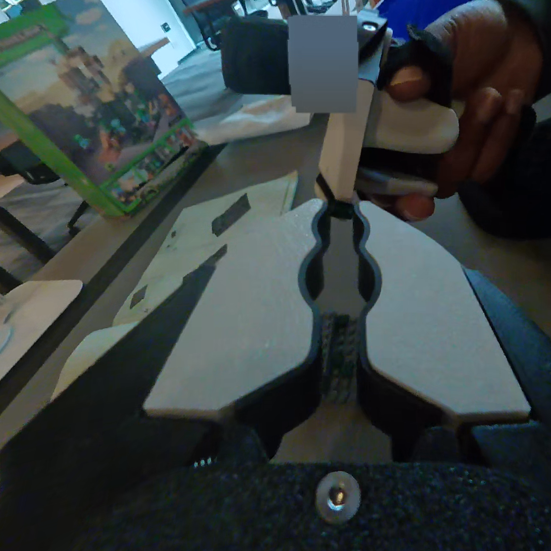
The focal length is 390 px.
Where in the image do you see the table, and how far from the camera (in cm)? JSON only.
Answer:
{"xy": [532, 270], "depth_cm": 23.8}

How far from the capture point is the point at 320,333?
0.264 feet

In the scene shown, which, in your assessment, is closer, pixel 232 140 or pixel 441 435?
pixel 441 435

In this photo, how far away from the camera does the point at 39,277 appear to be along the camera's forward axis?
2.041ft

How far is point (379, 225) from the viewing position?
0.350ft

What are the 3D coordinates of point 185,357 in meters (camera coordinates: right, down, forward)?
(-0.016, 0.015, 0.078)

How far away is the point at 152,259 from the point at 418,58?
0.413 meters

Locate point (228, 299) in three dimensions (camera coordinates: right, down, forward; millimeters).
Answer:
(-9, 5, 89)

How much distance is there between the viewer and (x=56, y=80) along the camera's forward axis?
1.787 ft

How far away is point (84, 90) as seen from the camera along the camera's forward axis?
56.6cm

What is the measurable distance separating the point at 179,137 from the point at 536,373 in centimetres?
67.5

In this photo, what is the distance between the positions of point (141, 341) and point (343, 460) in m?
0.186

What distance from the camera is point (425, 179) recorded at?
0.570 ft

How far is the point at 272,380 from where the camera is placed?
0.071 m

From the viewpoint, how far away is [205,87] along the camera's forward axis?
165.48 inches

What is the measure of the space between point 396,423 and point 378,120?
0.403 feet
